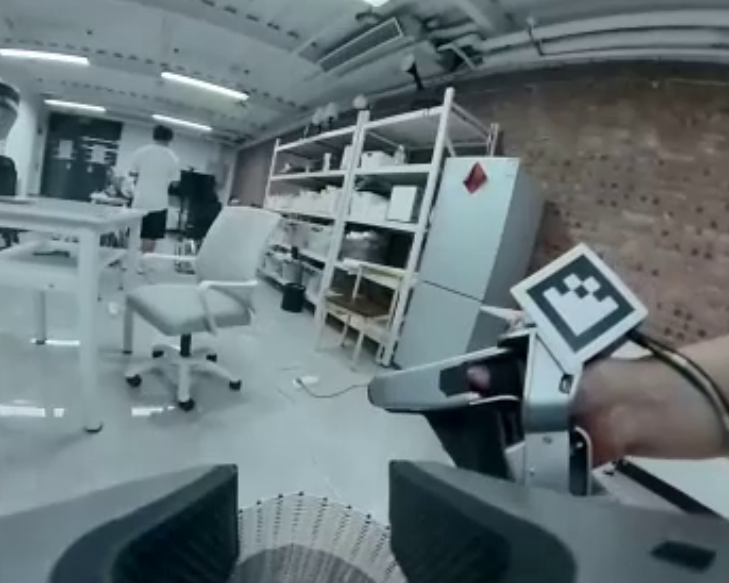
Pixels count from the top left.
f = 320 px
### Is the separation between the white table near (35,215) and the camera under 30 cm?
A) Yes
B) No
B) No

### Can you tell how far the standing person near (154,169) is from the camera?
A) 578 cm
B) 278 cm
C) 193 cm
D) 401 cm
B) 278 cm

### Where along the depth axis is the spot at pixel (343,524), counting from the camera?
A) 51 cm
B) 32 cm
C) 79 cm
A) 51 cm

### Where along the depth axis is the spot at pixel (466,430), counting from the camera?
A) 24 cm
B) 57 cm
C) 37 cm
D) 89 cm
A) 24 cm

### What's the range from the camera to the tall grey cabinet near (477,258)?
A) 83 cm
B) 191 cm
C) 126 cm
B) 191 cm

### Which of the spot at pixel (375,175) and the spot at pixel (579,420) is the camera farther from?
A) the spot at pixel (579,420)
B) the spot at pixel (375,175)
B) the spot at pixel (375,175)

### I'm trying to tell which is farther from the camera, the spot at pixel (385,37) or the spot at pixel (24,403).
A) the spot at pixel (385,37)
B) the spot at pixel (24,403)
A) the spot at pixel (385,37)

